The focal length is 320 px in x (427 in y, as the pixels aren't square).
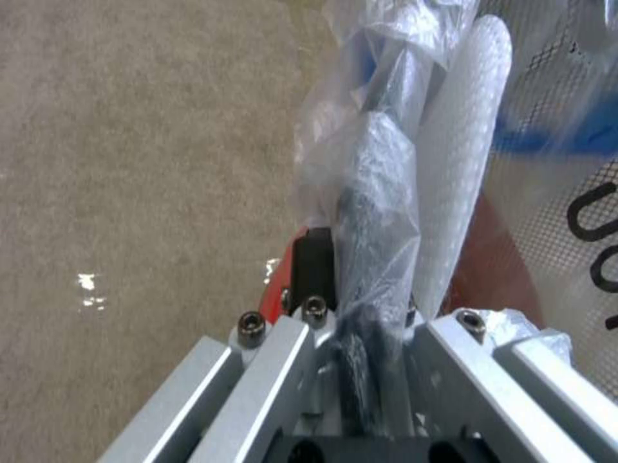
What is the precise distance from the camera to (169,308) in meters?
0.43

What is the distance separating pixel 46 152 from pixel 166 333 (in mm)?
286

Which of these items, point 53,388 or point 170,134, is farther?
point 170,134

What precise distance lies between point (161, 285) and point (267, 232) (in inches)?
6.66

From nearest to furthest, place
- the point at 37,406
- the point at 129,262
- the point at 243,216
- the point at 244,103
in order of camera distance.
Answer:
the point at 37,406
the point at 129,262
the point at 243,216
the point at 244,103

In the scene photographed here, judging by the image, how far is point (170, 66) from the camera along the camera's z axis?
1.970 ft

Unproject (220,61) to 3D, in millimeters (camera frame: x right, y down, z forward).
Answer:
(-180, -260, 641)

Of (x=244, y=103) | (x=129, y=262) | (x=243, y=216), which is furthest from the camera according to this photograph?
(x=244, y=103)

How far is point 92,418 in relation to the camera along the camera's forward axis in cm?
35.8

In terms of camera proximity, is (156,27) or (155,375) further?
(156,27)

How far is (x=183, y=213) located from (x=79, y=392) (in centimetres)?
21.9

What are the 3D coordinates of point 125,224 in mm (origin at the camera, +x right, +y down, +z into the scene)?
(-268, -7, 459)

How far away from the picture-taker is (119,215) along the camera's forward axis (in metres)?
0.46

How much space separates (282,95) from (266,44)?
124mm

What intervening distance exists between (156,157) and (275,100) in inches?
9.72

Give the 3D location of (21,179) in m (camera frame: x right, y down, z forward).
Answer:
(-0.408, -0.055, 0.444)

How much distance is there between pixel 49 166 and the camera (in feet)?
1.52

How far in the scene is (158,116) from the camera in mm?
550

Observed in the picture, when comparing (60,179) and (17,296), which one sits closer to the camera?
(17,296)

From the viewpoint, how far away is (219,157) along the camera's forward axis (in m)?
0.55

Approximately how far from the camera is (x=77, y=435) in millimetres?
348

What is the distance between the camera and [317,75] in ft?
2.33

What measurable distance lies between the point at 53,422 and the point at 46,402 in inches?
0.79
